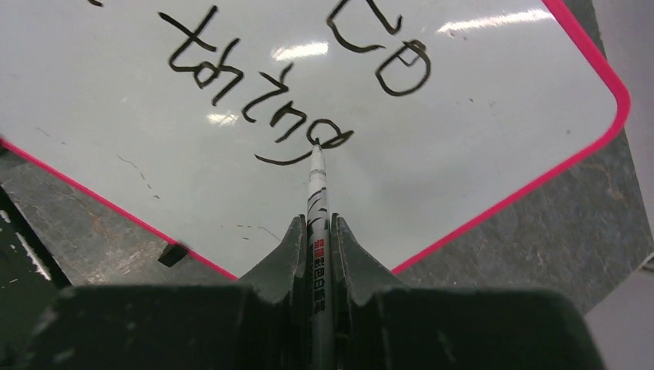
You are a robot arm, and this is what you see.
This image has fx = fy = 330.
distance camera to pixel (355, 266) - 0.089 m
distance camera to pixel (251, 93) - 0.197 m
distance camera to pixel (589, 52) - 0.165 m
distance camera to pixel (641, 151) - 0.507 m
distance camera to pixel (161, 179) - 0.243 m
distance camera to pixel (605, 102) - 0.178 m
